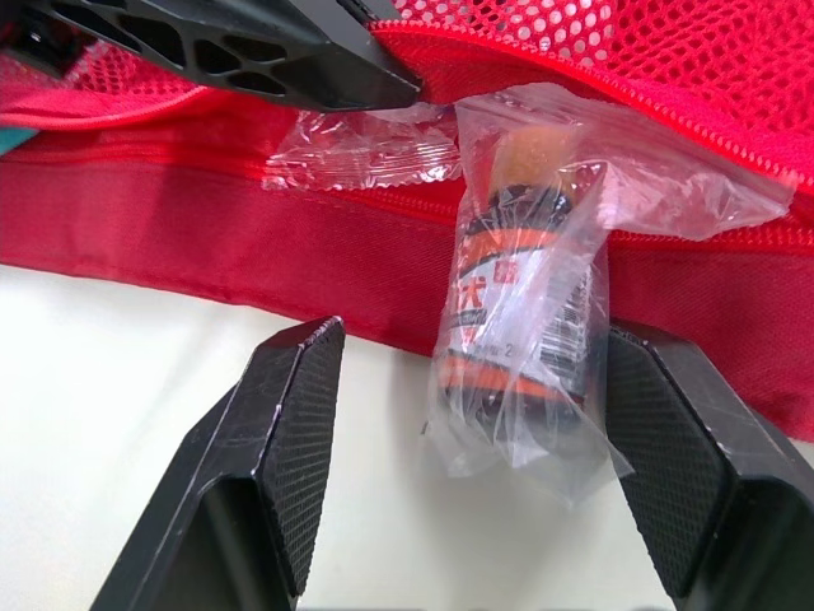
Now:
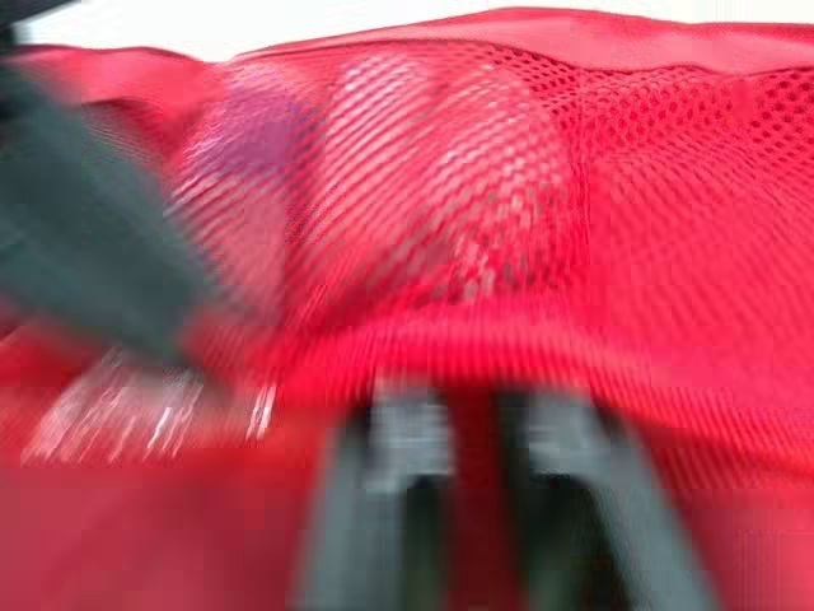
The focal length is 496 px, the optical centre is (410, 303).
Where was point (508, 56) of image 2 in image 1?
out of view
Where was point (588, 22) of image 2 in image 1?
out of view
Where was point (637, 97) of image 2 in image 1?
out of view
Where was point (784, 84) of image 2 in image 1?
out of view
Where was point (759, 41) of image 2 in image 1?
out of view
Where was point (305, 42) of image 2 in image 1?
out of view
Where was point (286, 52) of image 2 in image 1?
out of view
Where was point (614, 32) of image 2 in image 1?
out of view
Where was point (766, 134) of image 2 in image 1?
out of view
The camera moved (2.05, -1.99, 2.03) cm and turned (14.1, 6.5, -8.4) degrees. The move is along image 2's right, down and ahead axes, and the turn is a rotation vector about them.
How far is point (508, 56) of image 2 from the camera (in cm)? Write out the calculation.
In image 1: out of view, so can't triangulate
Depth ≈ 11.2 cm
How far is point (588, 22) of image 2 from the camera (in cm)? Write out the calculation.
In image 1: out of view, so can't triangulate
Depth ≈ 12.3 cm
